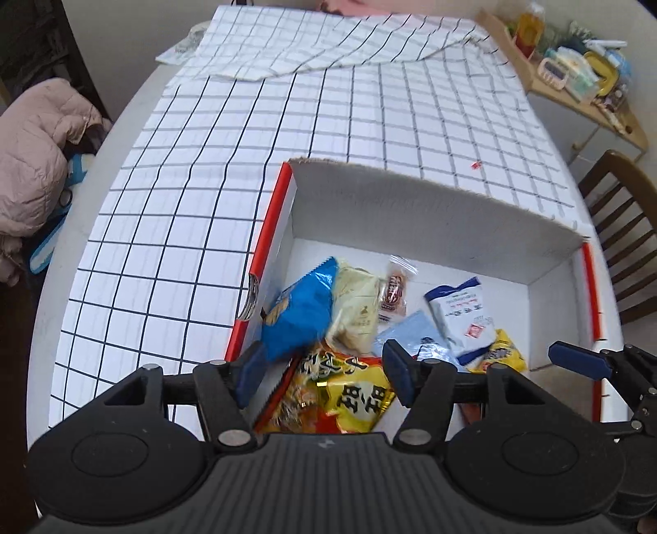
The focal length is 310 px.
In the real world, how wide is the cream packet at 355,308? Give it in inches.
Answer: 1.5 in
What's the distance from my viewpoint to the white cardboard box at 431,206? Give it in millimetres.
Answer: 231 mm
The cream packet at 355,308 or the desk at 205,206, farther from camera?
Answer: the desk
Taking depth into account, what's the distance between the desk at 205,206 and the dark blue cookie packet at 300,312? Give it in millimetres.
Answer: 186 mm
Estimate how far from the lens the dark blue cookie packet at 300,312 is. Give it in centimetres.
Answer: 21.8 cm
